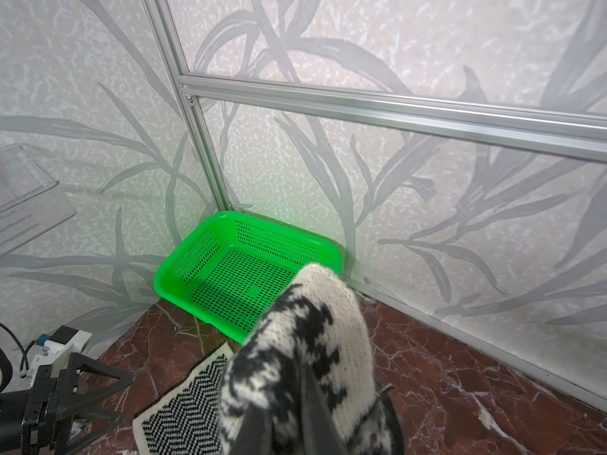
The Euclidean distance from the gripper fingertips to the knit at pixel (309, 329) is 2.3 centimeters.
